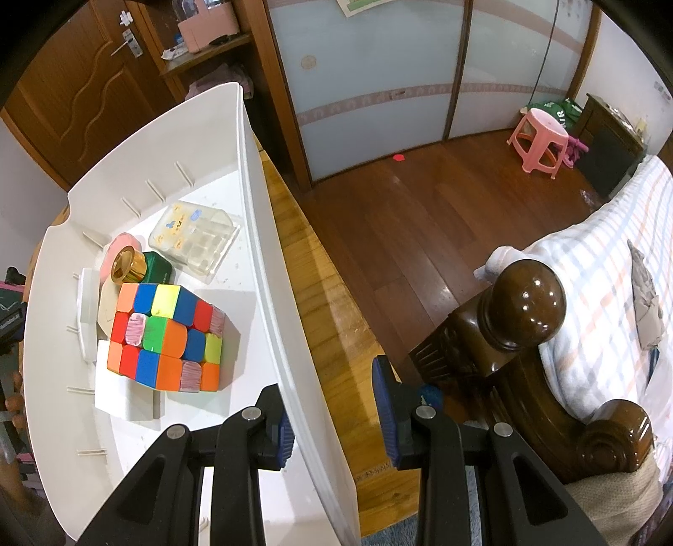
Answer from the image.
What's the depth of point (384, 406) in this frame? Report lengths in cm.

It's 8.7 centimeters away.

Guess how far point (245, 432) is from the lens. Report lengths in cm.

The camera is 6.7 centimeters from point (245, 432).

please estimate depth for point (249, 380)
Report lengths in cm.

About 14.6 centimeters.

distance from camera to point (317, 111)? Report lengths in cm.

The camera is 72.2 centimeters from point (317, 111).

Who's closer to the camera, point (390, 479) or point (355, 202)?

Looks like point (390, 479).

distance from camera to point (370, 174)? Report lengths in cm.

Looks like 102.5 centimeters.

